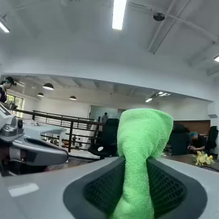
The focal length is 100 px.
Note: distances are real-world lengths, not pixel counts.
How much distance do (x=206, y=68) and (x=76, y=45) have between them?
14.864 feet

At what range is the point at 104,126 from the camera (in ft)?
8.488

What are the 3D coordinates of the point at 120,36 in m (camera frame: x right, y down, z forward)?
(0.226, -2.118, 2.605)

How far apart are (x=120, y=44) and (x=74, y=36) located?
60.70 inches

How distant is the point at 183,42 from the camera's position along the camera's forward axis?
79.96 inches

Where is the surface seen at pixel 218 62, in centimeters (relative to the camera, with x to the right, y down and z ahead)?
(341.4, -156.2, 195.4)

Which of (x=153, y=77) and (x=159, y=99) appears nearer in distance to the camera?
(x=153, y=77)

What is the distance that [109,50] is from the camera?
2.840m

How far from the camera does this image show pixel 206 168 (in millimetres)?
452

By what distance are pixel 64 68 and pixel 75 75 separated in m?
0.411

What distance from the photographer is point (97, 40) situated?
2.883 metres

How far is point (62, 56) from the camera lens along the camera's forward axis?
2907mm

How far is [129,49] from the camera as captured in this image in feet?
9.245

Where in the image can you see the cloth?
[139,174]

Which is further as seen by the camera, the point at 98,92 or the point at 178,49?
the point at 98,92

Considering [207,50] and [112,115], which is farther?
[112,115]

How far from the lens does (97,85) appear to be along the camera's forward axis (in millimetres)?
5041

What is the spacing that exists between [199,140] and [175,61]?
2.656 m
